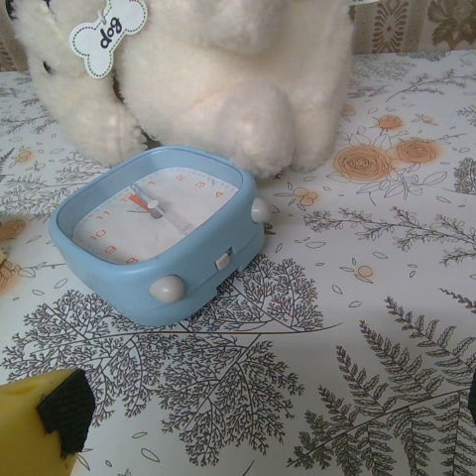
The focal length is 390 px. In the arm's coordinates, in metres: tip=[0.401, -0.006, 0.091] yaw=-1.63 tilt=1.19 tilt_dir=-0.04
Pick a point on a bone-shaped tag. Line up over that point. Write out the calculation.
Bone-shaped tag: pixel (94, 40)
Where the gripper would land: (291, 465)
Offset right in the image ≈ -0.103 m
Offset up in the image ≈ 0.196 m
Image right, in the arm's axes = (cos(yaw), sin(yaw)) = (cos(-1.63), sin(-1.63)) = (-0.059, -0.998)
Image up, in the arm's axes = (-sin(yaw), cos(yaw)) = (0.998, -0.059)
Move = offset right × image right + offset up × image up = -0.103 × (-0.059, -0.998) + 0.196 × (0.998, -0.059) = (0.202, 0.091) m
Target = tip + move = (0.401, -0.006) + (0.202, 0.091) = (0.603, 0.085) m
Distance to move = √(0.202² + 0.091²) = 0.222 m
Lined up before the move (within 0.02 m)? 0.222 ≥ 0.02, so no
